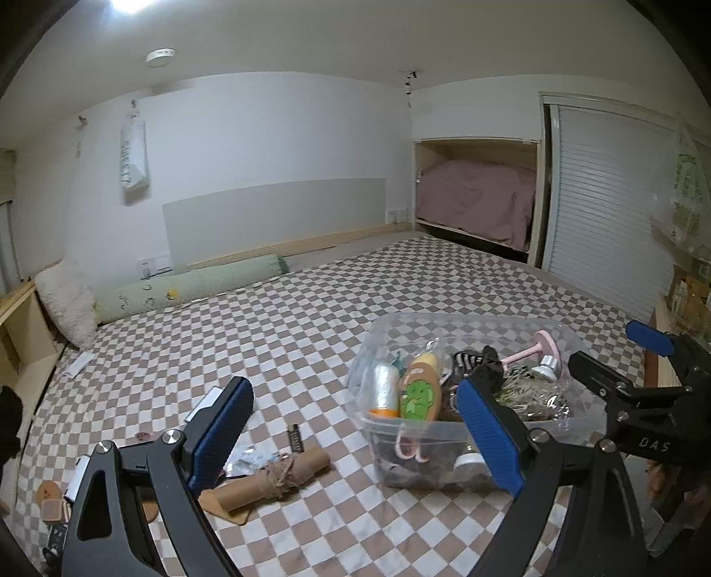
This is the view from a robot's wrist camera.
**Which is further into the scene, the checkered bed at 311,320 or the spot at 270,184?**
The spot at 270,184 is further.

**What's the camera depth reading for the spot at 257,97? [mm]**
Looks like 910 mm.

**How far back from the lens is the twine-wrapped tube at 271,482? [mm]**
I'd estimate 338 mm.

